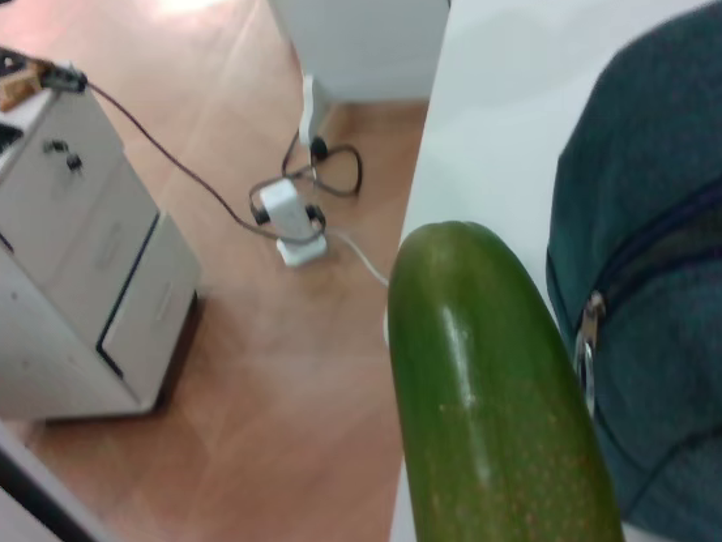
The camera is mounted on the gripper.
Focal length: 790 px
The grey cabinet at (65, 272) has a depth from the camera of 1.18 m.
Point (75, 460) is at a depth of 1.35 m.
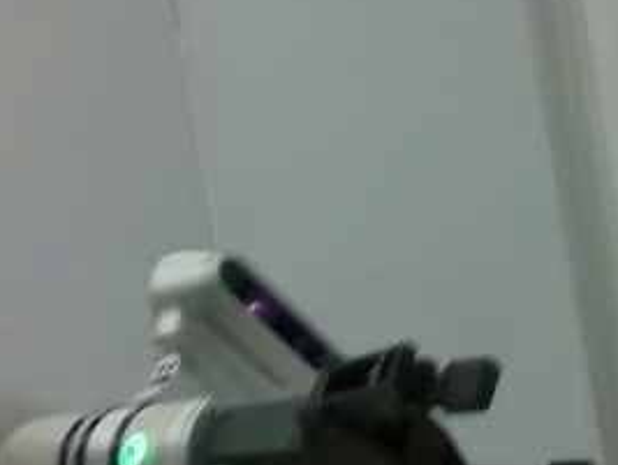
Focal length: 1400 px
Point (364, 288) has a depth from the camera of 1.37 m.
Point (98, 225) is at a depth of 1.41 m.
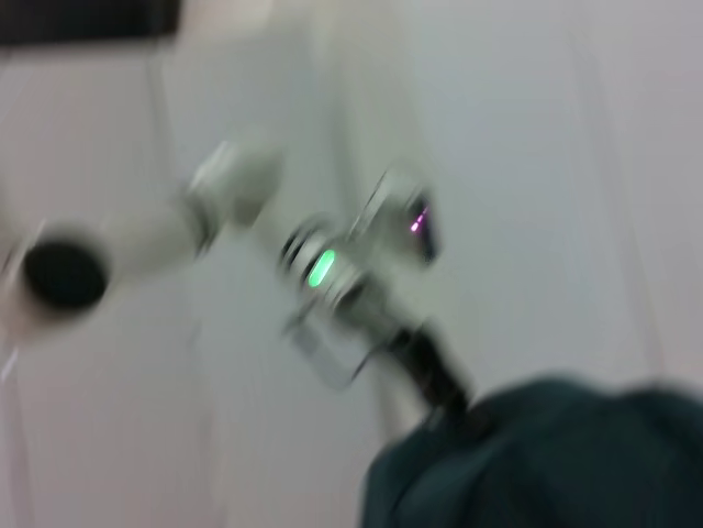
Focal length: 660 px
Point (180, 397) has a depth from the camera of 1.33 m.
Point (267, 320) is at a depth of 1.35 m.
